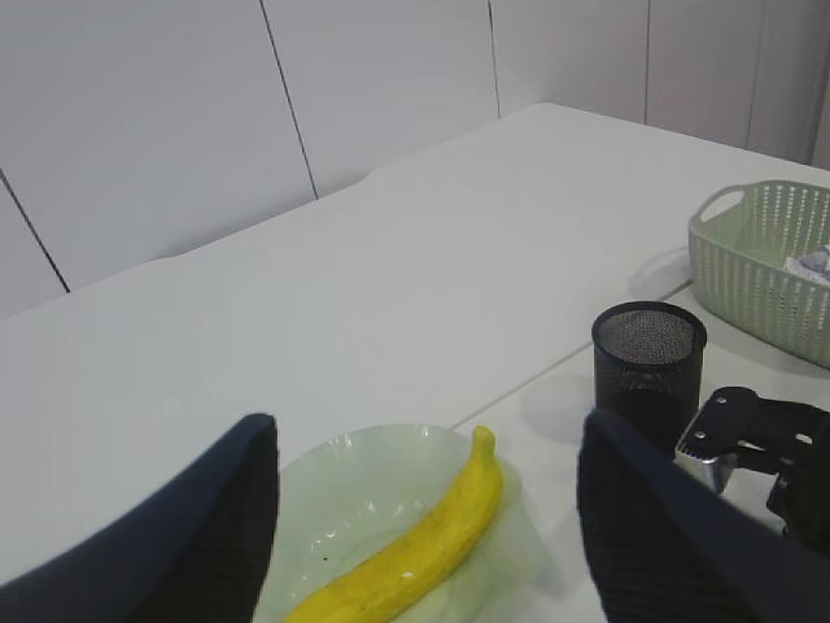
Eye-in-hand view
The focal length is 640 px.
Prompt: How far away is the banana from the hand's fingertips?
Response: 13.9 inches.

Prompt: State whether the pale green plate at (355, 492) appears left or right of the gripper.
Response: Left.

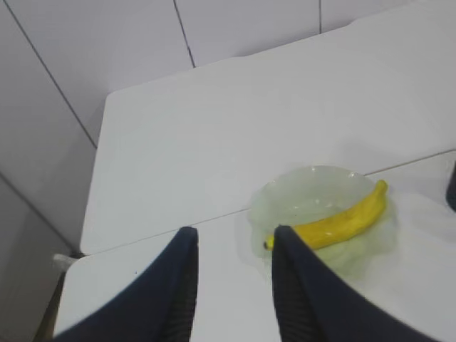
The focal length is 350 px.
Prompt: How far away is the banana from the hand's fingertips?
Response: 17.5 inches.

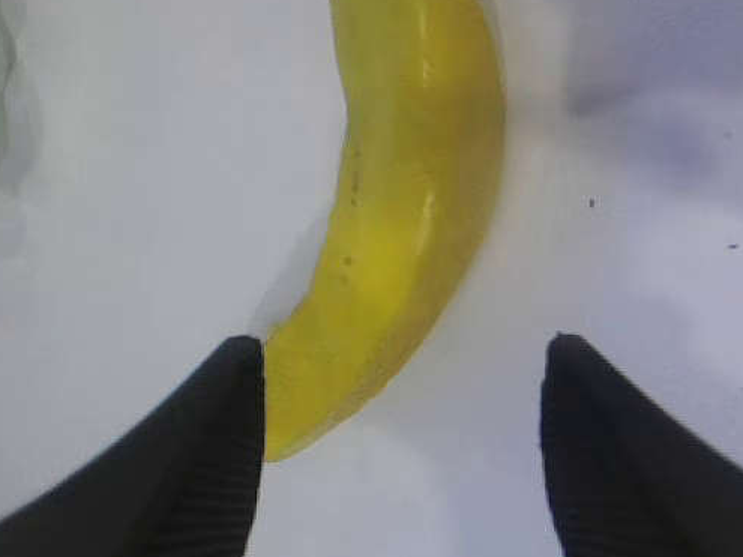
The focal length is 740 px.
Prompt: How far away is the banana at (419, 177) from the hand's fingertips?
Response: 2.2 inches.

